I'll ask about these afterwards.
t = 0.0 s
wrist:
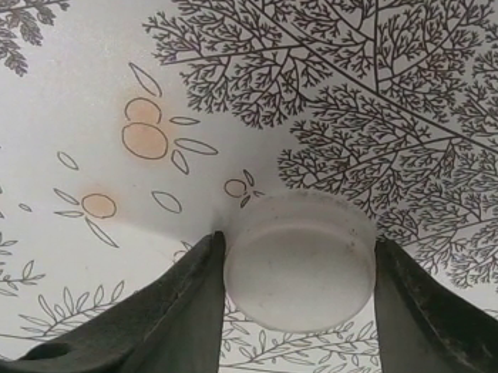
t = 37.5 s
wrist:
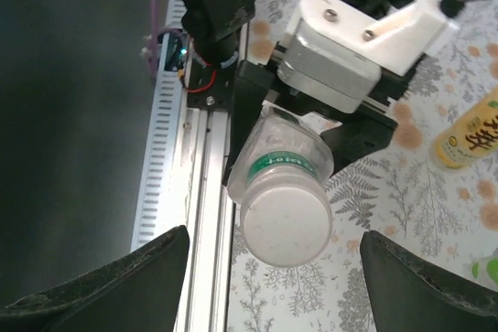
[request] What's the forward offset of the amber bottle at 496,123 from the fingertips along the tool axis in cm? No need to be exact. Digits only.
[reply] 24
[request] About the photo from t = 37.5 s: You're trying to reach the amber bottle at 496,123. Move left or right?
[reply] right
